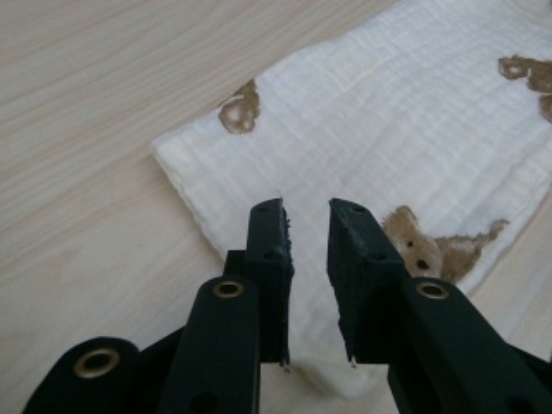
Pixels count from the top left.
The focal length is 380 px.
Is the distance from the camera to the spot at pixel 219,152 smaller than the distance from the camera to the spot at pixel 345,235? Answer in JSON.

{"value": false}

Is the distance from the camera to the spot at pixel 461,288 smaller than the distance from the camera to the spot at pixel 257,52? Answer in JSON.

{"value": true}

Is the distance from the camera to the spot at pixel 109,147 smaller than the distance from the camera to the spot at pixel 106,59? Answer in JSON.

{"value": true}

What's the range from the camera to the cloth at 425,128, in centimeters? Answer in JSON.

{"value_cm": 20.7}

